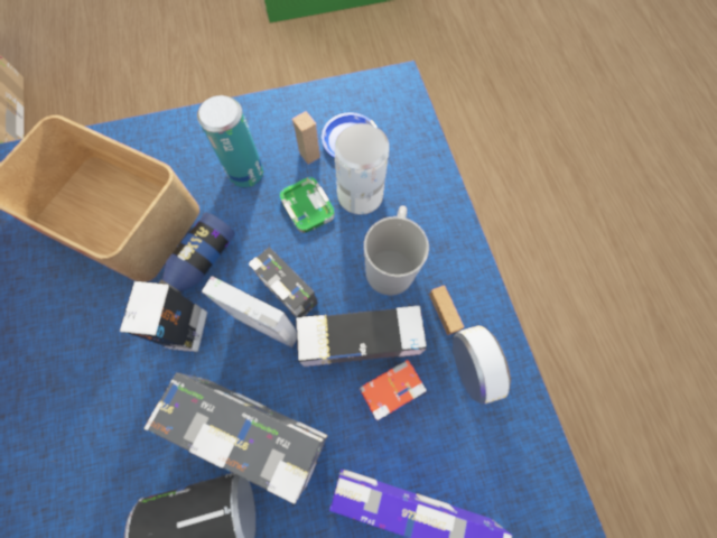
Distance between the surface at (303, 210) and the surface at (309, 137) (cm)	10.1
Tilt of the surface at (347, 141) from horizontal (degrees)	0
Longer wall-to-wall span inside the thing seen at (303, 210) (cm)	6.4
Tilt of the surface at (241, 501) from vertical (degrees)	1
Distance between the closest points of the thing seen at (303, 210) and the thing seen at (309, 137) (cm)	3.0
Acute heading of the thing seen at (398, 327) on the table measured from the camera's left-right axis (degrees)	6
